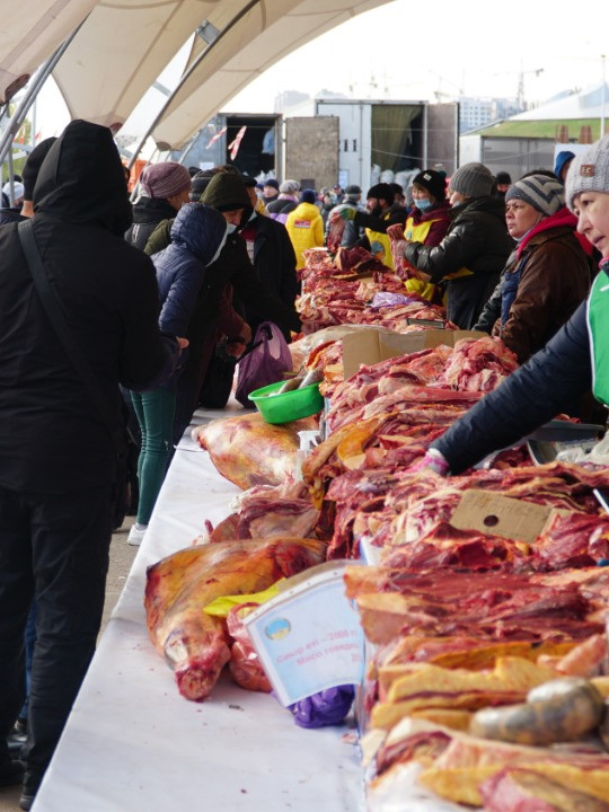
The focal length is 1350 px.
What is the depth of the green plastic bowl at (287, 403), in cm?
577.0
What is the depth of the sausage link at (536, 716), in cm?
187.5
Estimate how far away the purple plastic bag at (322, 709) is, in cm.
317.8
